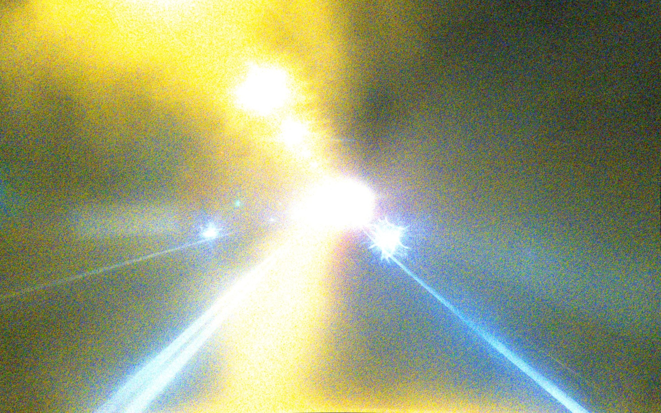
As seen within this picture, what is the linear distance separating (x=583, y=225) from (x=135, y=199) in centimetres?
2093

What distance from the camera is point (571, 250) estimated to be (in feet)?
27.3

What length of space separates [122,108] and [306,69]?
8.95 meters

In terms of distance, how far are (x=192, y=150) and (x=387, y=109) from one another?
9.90 metres

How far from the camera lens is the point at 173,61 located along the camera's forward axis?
14.4 m

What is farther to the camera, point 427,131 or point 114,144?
point 114,144

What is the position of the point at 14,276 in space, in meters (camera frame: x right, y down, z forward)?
(-6.50, 1.41, 11.24)

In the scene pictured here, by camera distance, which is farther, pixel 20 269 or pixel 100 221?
pixel 100 221

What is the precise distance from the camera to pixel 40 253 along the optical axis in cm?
1515

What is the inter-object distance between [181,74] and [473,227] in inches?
355

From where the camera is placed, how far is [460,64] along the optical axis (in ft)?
42.5

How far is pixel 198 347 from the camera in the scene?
6110mm

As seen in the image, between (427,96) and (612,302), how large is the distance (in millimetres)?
11309

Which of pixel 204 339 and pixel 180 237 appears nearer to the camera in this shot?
pixel 204 339

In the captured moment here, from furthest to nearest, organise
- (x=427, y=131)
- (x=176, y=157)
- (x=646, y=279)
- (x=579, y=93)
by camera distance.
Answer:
(x=176, y=157) > (x=427, y=131) > (x=579, y=93) > (x=646, y=279)

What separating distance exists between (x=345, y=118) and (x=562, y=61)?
52.6 ft

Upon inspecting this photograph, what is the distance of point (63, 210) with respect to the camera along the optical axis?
19.1 meters

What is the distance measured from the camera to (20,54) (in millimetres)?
13313

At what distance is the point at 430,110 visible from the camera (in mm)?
17551

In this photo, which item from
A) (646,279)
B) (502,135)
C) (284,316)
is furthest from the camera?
(502,135)

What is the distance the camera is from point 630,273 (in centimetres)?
657

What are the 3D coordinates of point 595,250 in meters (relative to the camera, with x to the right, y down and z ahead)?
(3.47, 0.60, 7.44)

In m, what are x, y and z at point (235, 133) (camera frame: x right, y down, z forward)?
(-4.88, -3.22, 27.00)
